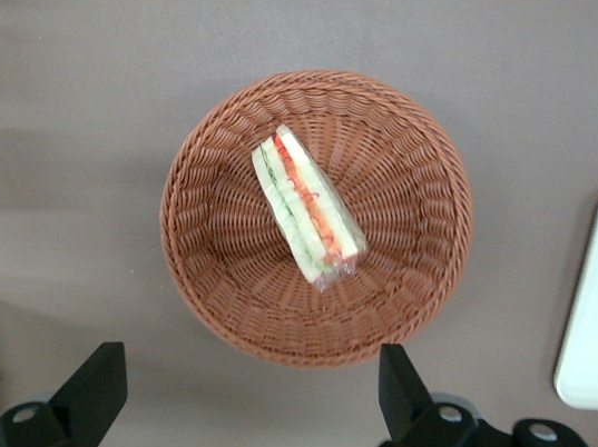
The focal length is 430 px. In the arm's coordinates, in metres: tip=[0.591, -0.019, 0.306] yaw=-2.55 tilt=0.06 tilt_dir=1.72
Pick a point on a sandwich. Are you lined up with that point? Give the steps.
Sandwich: pixel (306, 210)
Going straight down, the gripper lands at: (278, 220)
Offset right in the image ≈ 0.024 m
Offset up in the image ≈ 0.009 m
Image right, in the arm's axes = (cos(yaw), sin(yaw)) = (cos(-2.55), sin(-2.55)) = (-0.830, -0.558)
Image up, in the arm's axes = (-sin(yaw), cos(yaw)) = (0.558, -0.830)
Move = offset right · image right + offset up · image up = 0.024 · (-0.830, -0.558) + 0.009 · (0.558, -0.830) = (-0.015, -0.021) m
Target = tip + move = (0.591, -0.019) + (-0.015, -0.021) = (0.576, -0.040) m
Distance to move = √((-0.015)² + (-0.021)²) = 0.026 m
Lined up (within 0.02 m)? 0.026 ≥ 0.02, so no
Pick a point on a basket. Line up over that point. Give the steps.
Basket: pixel (407, 162)
Going straight down, the gripper lands at: (278, 220)
Offset right in the image ≈ 0.126 m
Offset up in the image ≈ 0.039 m
Image right, in the arm's axes = (cos(yaw), sin(yaw)) = (cos(-2.55), sin(-2.55)) = (-0.830, -0.558)
Image up, in the arm's axes = (-sin(yaw), cos(yaw)) = (0.558, -0.830)
Move = offset right · image right + offset up · image up = 0.126 · (-0.830, -0.558) + 0.039 · (0.558, -0.830) = (-0.083, -0.103) m
Target = tip + move = (0.591, -0.019) + (-0.083, -0.103) = (0.508, -0.122) m
Distance to move = √((-0.083)² + (-0.103)²) = 0.132 m
Lined up to begin with (within 0.02 m)? 0.132 ≥ 0.02, so no
